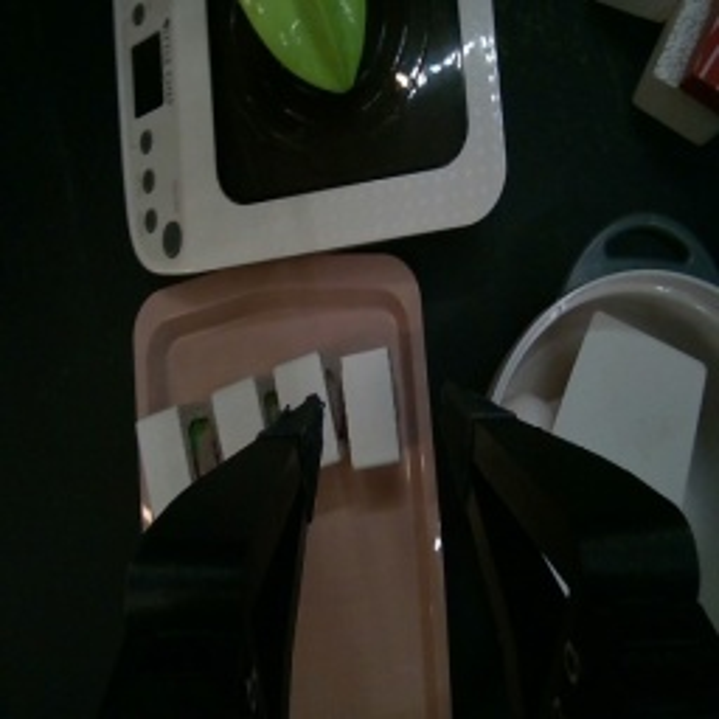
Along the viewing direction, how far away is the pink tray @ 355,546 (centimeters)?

22.8 cm.

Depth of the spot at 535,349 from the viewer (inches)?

7.0 in.

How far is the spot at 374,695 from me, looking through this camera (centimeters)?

22.2 cm.

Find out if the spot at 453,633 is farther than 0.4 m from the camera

No.

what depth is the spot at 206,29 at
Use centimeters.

22.0 cm.

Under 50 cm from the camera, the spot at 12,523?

Yes.

